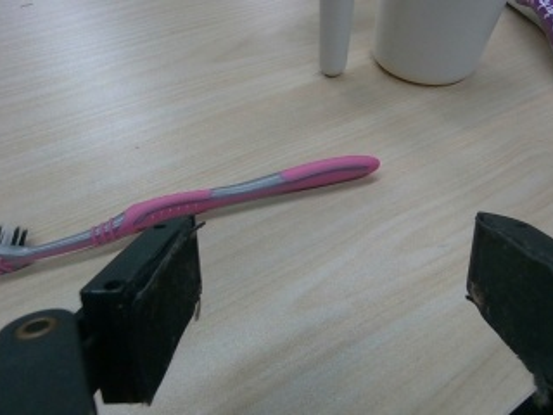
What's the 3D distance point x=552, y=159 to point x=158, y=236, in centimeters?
20.3
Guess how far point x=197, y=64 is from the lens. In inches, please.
9.8
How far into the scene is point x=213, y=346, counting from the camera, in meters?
0.133
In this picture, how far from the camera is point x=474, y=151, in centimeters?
19.3
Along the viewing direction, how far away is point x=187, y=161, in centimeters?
19.2
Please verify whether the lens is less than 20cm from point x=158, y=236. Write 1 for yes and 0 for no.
1
